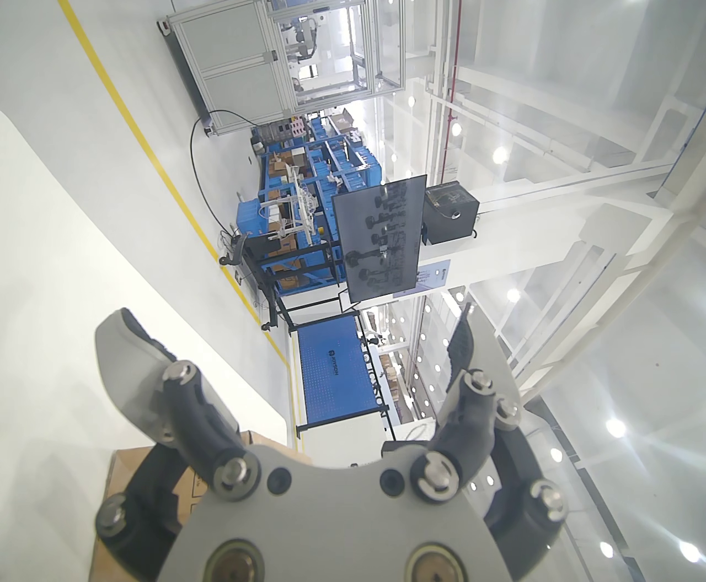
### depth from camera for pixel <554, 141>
3.784 m

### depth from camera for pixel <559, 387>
5.406 m

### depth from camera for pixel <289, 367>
3.613 m

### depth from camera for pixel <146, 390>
0.079 m

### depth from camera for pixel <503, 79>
4.053 m

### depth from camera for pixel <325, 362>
3.675 m

